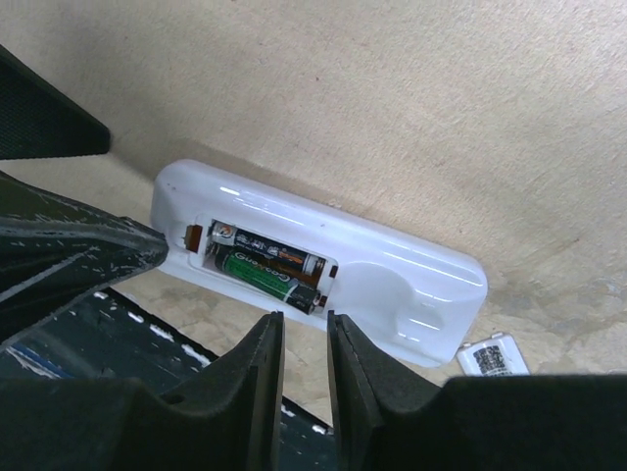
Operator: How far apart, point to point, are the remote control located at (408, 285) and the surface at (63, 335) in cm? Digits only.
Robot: 18.1
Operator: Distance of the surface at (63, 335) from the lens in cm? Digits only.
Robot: 22.0
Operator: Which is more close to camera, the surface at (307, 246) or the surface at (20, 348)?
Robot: surface at (307, 246)
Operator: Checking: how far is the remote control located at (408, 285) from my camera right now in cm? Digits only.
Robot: 15.5
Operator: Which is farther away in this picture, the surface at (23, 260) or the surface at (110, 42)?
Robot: surface at (110, 42)
